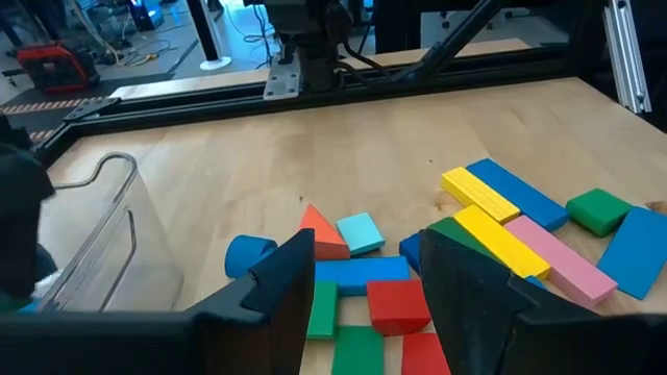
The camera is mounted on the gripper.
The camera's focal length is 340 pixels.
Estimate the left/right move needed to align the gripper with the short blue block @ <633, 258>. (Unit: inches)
Right by 7.6 inches.
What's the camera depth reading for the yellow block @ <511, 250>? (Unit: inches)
9.5 inches.
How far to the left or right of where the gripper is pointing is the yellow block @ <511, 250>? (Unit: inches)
Right by 4.5 inches.
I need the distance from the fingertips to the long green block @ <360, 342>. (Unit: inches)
4.9 inches.
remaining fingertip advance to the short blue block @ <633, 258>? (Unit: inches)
4.1 inches.
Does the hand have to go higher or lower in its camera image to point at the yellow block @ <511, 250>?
Down.
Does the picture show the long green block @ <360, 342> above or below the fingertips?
Below.
